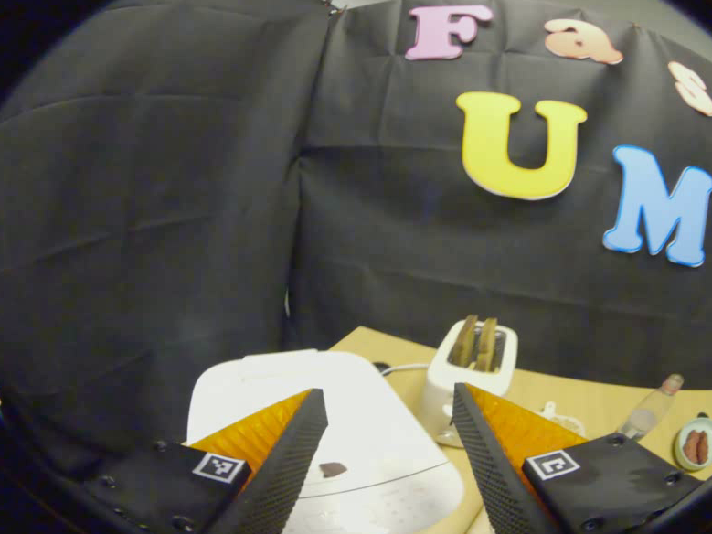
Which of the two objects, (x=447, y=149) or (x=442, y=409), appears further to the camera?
(x=447, y=149)

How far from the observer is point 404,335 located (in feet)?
2.934

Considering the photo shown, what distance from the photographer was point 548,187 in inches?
23.10

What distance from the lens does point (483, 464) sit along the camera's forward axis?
0.079 meters

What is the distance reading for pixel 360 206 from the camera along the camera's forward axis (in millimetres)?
851

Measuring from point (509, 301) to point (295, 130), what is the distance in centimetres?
88.8

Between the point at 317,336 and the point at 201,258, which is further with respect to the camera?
the point at 317,336

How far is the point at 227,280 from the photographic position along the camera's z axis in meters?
0.802

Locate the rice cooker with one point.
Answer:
(347,444)

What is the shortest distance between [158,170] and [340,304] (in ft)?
2.406

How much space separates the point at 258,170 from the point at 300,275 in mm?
440

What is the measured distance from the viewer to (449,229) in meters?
0.742

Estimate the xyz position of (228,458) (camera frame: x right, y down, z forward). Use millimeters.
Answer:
(-47, 74, 73)

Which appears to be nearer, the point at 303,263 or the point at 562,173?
the point at 562,173

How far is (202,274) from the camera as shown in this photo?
73.7 centimetres

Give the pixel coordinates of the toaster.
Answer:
(471, 376)

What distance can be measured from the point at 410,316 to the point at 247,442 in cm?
80.7

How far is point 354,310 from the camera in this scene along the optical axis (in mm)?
960

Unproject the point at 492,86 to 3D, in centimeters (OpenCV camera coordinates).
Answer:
(34.5, -55.0, 57.3)
